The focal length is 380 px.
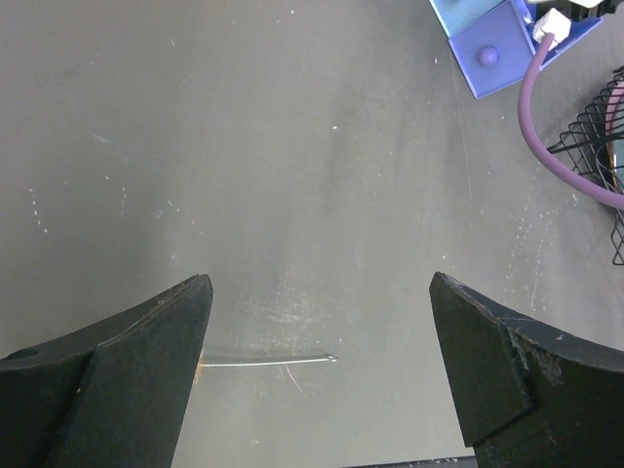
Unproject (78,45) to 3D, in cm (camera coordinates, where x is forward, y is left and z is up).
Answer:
(25.2, 15.9, 12.7)

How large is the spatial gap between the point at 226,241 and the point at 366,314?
0.14 metres

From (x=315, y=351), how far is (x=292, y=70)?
23.7 cm

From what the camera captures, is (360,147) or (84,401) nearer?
(84,401)

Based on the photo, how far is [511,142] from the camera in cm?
45.3

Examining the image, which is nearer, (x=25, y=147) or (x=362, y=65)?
(x=25, y=147)

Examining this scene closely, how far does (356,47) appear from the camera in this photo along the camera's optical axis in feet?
1.18

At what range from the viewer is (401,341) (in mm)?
349

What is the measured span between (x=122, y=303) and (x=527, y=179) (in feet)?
1.49

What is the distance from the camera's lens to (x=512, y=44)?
0.37 metres

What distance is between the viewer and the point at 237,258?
287 millimetres

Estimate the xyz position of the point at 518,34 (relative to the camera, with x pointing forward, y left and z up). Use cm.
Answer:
(36.2, -19.4, 19.3)

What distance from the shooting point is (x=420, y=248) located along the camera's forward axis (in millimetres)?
371

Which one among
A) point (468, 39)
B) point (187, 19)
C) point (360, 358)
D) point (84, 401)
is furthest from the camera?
point (468, 39)

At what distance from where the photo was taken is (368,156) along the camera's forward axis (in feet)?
1.16

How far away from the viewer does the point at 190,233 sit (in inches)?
10.76

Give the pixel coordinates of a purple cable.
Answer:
(552, 164)

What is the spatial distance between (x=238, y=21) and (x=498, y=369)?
1.036 ft
